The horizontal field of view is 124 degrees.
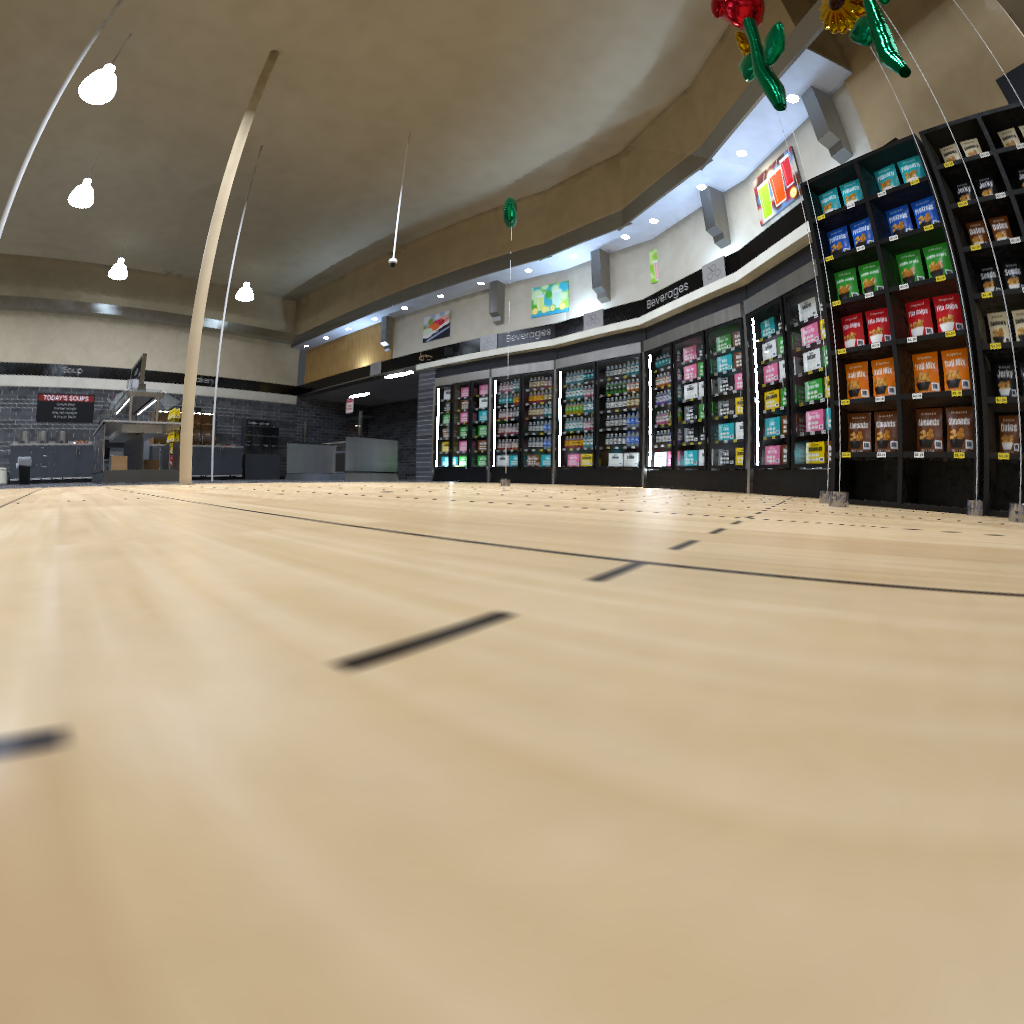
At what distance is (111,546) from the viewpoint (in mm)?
361

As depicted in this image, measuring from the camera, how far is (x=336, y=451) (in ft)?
34.416

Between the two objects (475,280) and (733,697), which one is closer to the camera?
(733,697)

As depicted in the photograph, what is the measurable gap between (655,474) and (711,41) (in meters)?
6.046

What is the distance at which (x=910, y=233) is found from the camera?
158.9 centimetres

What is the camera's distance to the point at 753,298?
4317 millimetres

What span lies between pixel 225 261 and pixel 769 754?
1340.4 cm

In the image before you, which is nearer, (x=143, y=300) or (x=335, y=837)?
(x=335, y=837)

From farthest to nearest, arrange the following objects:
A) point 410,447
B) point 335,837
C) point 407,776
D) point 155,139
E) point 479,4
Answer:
1. point 410,447
2. point 155,139
3. point 479,4
4. point 407,776
5. point 335,837

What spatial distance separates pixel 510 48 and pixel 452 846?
276.73 inches

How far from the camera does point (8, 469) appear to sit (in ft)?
21.248

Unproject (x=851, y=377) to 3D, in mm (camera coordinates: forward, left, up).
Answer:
(2232, -2010, 796)

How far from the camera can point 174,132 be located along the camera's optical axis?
4366 mm

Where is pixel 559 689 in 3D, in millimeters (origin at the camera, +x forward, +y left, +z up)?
(149, -16, -59)

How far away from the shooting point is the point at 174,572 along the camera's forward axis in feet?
0.928

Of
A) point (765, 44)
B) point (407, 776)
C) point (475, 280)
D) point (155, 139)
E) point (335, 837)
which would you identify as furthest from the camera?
point (475, 280)

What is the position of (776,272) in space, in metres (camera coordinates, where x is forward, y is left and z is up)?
(3.959, -2.744, 2.484)

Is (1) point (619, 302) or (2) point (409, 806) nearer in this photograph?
(2) point (409, 806)

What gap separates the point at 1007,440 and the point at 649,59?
6.036 meters

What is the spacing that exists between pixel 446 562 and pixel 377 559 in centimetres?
5.9

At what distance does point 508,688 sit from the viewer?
0.150 m

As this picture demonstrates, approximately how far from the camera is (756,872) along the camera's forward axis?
0.061 m

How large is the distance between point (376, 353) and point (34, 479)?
9115 mm
